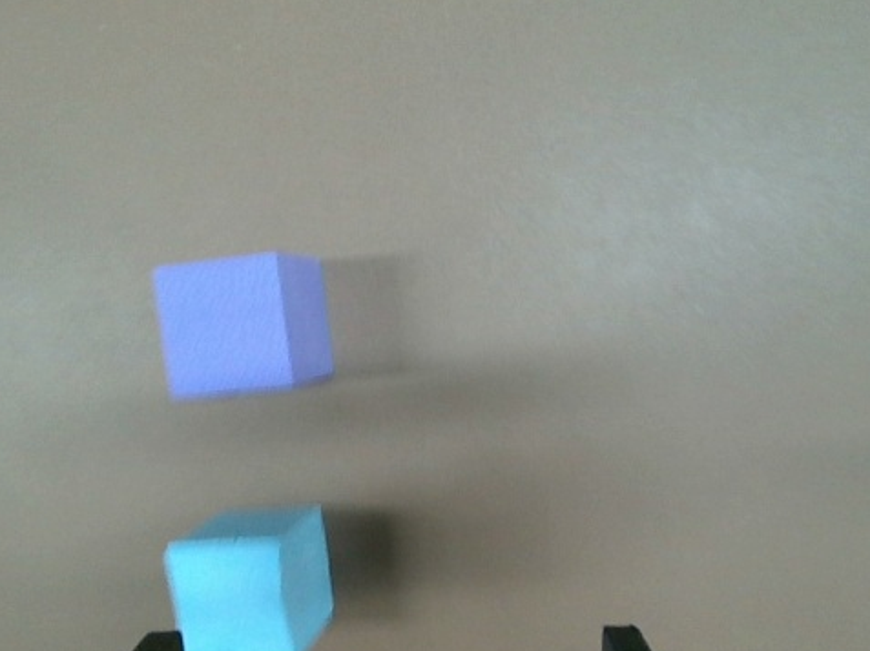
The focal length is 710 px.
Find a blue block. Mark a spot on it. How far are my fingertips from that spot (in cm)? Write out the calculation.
Where the fingertips would meet: pixel (395, 642), depth ≈ 16.4 cm
Blue block: pixel (248, 578), depth ≈ 32.2 cm
Forward = object depth − fingertip depth = 32.2 − 16.4 = 15.8 cm
Right of the fingertips ≈ -7.8 cm
Down from the fingertips ≈ 2.9 cm
Distance = √(forward² + right² + down²) = √(15.8² + (-7.8)² + 2.9²) = 17.9 cm
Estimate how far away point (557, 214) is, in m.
0.349
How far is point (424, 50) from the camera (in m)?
0.350
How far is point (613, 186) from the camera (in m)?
0.344
